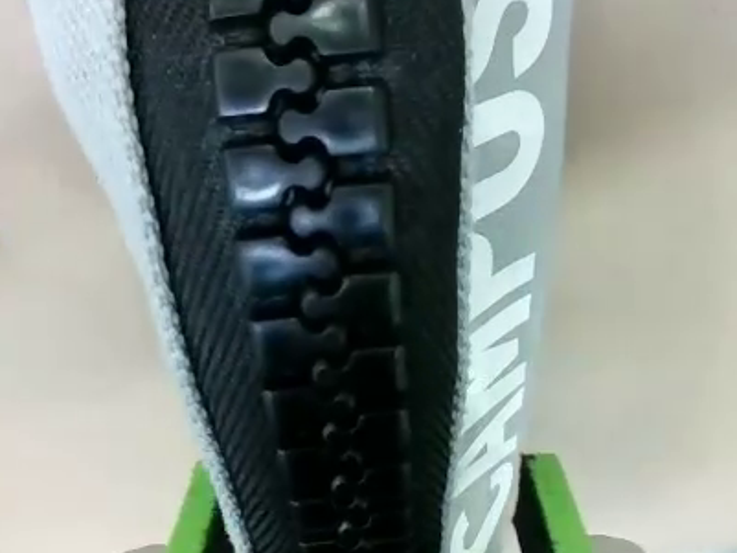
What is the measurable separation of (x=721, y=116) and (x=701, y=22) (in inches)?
0.94

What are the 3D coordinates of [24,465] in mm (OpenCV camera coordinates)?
(-130, 70, 223)

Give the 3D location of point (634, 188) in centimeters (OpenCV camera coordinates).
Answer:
(6.3, -2.2, 15.1)

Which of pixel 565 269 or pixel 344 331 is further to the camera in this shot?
pixel 565 269

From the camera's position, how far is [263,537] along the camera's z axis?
8.3 centimetres

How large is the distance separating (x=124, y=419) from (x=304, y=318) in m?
0.162

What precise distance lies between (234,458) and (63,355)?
0.444 feet

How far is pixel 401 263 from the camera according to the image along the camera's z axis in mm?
65

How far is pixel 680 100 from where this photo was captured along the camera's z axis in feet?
0.449

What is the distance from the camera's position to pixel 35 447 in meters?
0.217

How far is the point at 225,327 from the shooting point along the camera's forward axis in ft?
0.220

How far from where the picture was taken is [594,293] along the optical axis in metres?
0.169

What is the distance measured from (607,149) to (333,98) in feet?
0.348

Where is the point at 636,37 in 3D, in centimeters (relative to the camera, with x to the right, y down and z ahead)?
(5.7, -5.1, 12.9)

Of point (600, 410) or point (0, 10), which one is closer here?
point (0, 10)

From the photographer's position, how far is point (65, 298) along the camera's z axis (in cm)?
17.5

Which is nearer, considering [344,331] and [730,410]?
[344,331]

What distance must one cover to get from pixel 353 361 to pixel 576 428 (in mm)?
152

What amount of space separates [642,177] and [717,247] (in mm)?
32

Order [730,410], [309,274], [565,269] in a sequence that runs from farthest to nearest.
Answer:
[730,410], [565,269], [309,274]

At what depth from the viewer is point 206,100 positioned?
0.057 metres

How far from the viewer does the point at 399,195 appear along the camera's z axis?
0.062m

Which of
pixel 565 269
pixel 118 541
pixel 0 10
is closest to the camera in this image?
pixel 0 10
